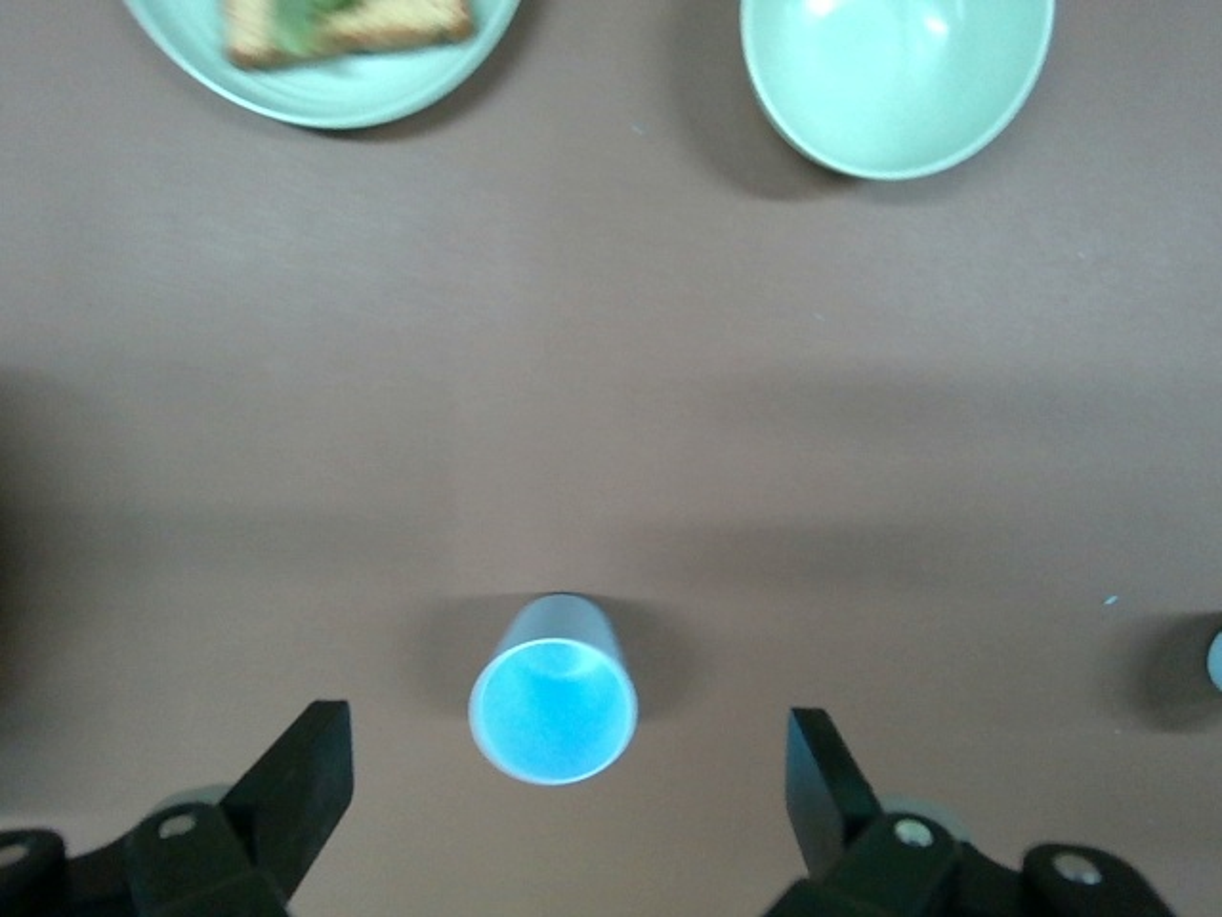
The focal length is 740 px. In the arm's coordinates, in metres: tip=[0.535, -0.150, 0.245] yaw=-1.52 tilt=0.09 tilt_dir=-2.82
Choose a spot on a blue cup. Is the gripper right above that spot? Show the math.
Blue cup: pixel (554, 698)
Going straight down, the gripper lands at: (587, 498)
Error right in the picture: about -0.022 m
Error up in the picture: about -0.110 m
Picture right, in the arm's axes = (cos(yaw), sin(yaw)) = (cos(-1.52), sin(-1.52)) = (0.051, -0.999)
Picture up, in the arm's axes = (-sin(yaw), cos(yaw)) = (0.999, 0.051)
Move = error right * picture right + error up * picture up = -0.022 * (0.051, -0.999) + (-0.110) * (0.999, 0.051) = (-0.111, 0.016) m
New position = tip + move = (0.535, -0.150) + (-0.111, 0.016) = (0.424, -0.134) m
Distance to move = sqrt((-0.111)^2 + 0.016^2) = 0.112 m
Lined up (within 0.02 m)? 0.112 >= 0.02, so no
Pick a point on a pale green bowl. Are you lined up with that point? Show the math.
Pale green bowl: pixel (892, 90)
Going straight down, the gripper lands at: (587, 498)
Error right in the picture: about 0.156 m
Error up in the picture: about 0.205 m
Picture right, in the arm's axes = (cos(yaw), sin(yaw)) = (cos(-1.52), sin(-1.52)) = (0.051, -0.999)
Picture up, in the arm's axes = (-sin(yaw), cos(yaw)) = (0.999, 0.051)
Move = error right * picture right + error up * picture up = 0.156 * (0.051, -0.999) + 0.205 * (0.999, 0.051) = (0.213, -0.145) m
New position = tip + move = (0.535, -0.150) + (0.213, -0.145) = (0.748, -0.295) m
Distance to move = sqrt(0.213^2 + (-0.145)^2) = 0.258 m
Lined up (within 0.02 m)? 0.258 >= 0.02, so no
